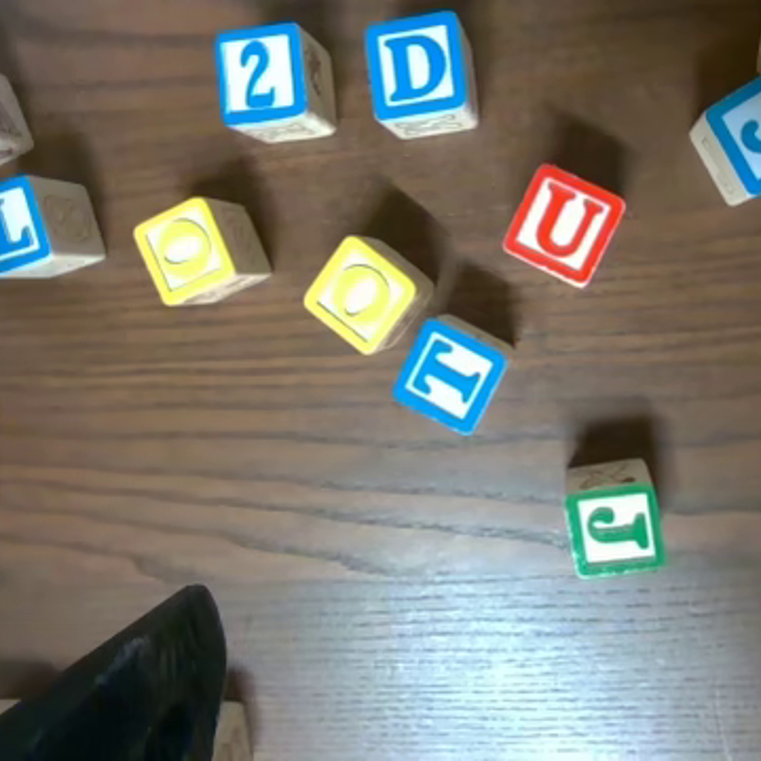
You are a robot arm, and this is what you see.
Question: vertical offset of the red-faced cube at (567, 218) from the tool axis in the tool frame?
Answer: Should be 27 millimetres up.

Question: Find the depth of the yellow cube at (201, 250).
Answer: About 234 millimetres.

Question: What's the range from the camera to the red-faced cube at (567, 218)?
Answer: Depth: 216 millimetres.

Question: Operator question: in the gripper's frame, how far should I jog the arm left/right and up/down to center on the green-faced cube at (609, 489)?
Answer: The gripper should go 41 millimetres right and 56 millimetres down.

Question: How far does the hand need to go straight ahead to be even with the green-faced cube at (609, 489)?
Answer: 119 millimetres ahead.

